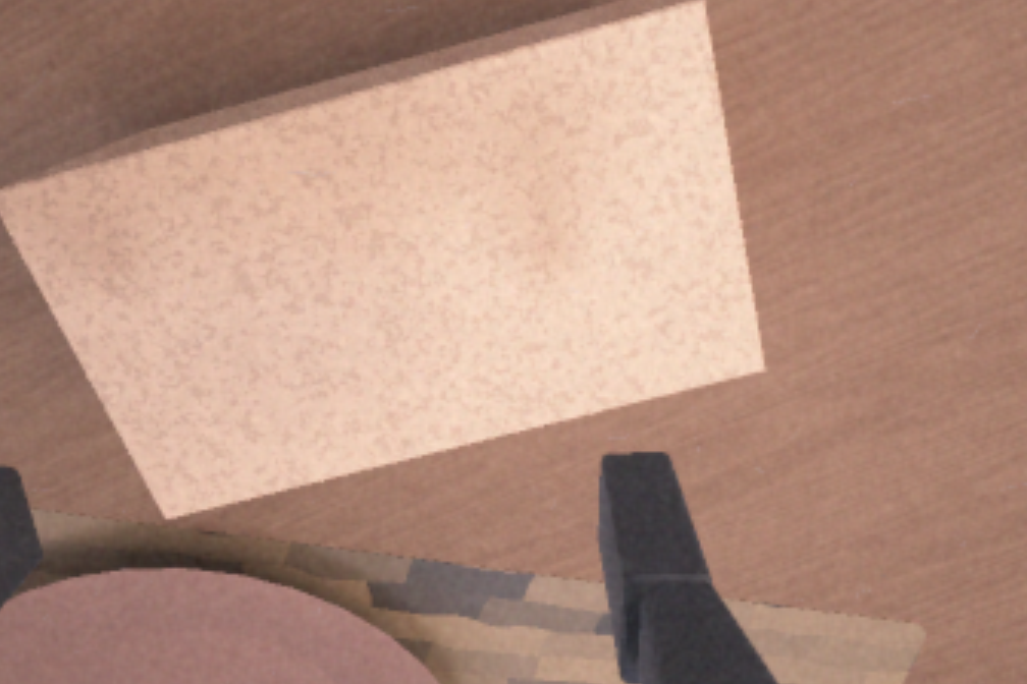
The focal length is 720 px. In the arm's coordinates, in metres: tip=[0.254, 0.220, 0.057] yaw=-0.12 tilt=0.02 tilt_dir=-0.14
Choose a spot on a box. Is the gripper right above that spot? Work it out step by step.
Box: pixel (404, 254)
Going straight down, the gripper lands at: (385, 312)
Offset right in the image ≈ 0.006 m
Offset up in the image ≈ 0.015 m
Image right, in the arm's axes = (cos(yaw), sin(yaw)) = (cos(-0.12), sin(-0.12)) = (0.993, -0.120)
Image up, in the arm's axes = (-sin(yaw), cos(yaw)) = (0.120, 0.993)
Move = offset right × image right + offset up × image up = 0.006 × (0.993, -0.120) + 0.015 × (0.120, 0.993) = (0.008, 0.014) m
Goal = tip + move = (0.254, 0.220) + (0.008, 0.014) = (0.262, 0.234) m
Length of the move = √(0.008² + 0.014²) = 0.016 m
Lined up (within 0.02 m)? 0.016 < 0.02, so yes
